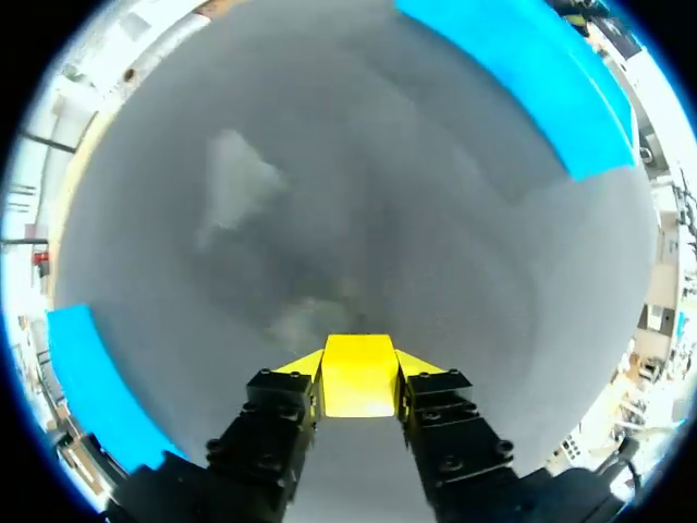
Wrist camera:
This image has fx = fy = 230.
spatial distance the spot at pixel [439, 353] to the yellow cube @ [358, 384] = 60 mm
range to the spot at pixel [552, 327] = 127 mm
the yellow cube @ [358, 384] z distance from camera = 88 mm
